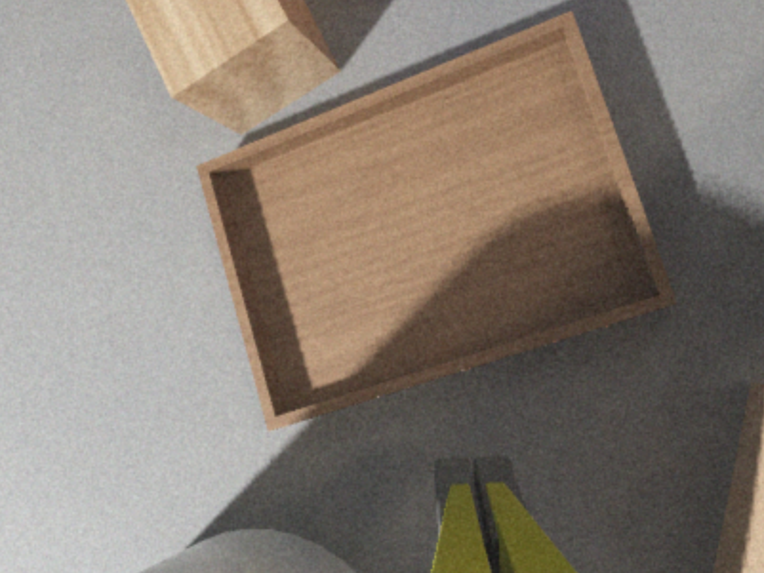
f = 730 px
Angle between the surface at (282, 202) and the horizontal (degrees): 0
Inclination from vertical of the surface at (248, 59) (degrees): 1
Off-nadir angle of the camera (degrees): 18
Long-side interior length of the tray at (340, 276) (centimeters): 11
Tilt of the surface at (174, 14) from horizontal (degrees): 0
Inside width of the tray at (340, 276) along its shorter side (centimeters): 7
